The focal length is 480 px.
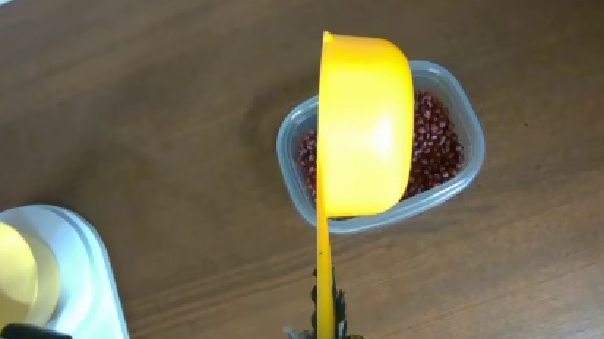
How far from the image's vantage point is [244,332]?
437mm

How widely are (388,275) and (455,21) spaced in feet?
0.865

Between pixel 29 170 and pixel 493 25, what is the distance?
1.660ft

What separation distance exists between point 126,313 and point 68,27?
1.089ft

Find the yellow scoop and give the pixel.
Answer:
(364, 120)

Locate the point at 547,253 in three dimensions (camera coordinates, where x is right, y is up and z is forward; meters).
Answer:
(0.218, -0.075, 0.402)

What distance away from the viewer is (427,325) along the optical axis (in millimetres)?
408

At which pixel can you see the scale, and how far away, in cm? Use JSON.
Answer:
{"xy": [94, 288], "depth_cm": 44.7}

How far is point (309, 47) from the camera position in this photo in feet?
1.635

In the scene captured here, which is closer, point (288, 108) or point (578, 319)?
point (578, 319)

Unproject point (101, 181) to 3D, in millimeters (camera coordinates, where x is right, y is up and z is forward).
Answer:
(-205, -13, 505)

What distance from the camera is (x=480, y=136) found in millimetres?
365

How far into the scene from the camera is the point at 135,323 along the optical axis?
459mm

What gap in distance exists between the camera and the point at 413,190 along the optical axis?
402mm

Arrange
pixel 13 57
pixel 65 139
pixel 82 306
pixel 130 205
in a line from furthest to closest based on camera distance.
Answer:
pixel 13 57 > pixel 65 139 > pixel 130 205 > pixel 82 306

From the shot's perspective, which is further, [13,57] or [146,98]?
[13,57]

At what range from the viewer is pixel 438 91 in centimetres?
40.2

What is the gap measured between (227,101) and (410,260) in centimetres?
24.5

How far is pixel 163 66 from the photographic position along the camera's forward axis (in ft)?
1.729
